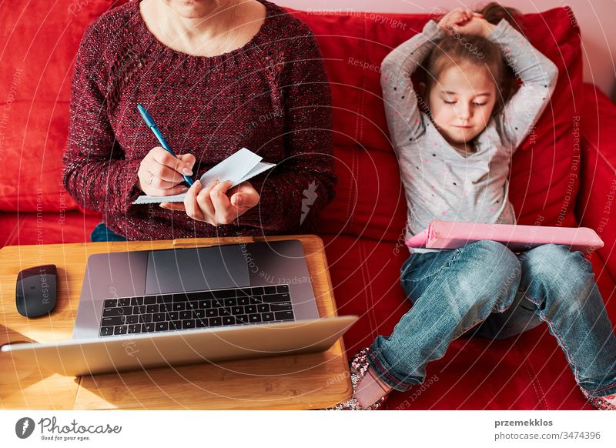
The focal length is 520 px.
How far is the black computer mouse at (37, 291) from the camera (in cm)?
69.1
